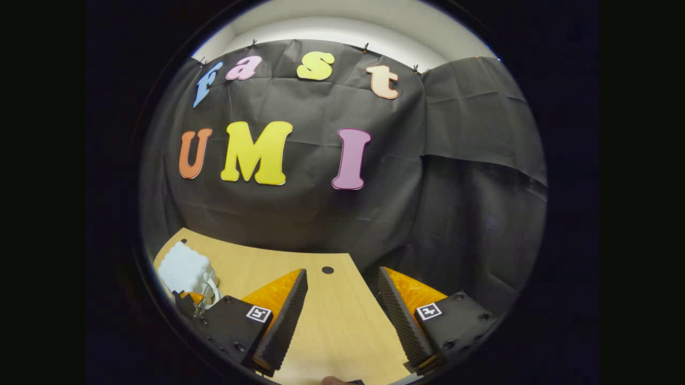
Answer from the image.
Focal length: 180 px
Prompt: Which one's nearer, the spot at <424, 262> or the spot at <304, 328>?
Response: spot at <304, 328>

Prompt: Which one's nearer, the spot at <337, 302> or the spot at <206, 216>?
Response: spot at <337, 302>

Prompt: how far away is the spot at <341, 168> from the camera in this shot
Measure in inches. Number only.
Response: 29.6

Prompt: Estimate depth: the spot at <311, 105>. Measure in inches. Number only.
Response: 26.6

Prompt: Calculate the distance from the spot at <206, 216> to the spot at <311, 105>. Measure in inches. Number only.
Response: 32.3

